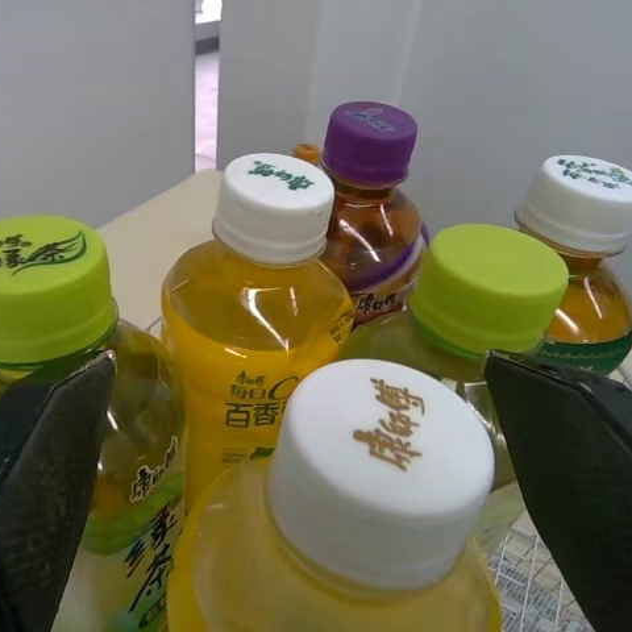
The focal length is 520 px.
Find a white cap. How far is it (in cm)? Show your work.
Pixel: (275, 198)
Edge pixels: (219, 198), (328, 219)
Span in pixels = sqrt((328 - 219)^2 + (219 - 198)^2) = 111 px
Physical span ≈ 2.9 cm
Depth = focal length * physical span / span in pixels = 520 * 2.9 / 111 = 13.6 cm
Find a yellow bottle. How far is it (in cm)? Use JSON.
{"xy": [258, 315], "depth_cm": 14.5}
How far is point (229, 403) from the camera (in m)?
0.15
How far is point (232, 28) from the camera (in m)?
0.92
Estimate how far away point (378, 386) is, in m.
0.07
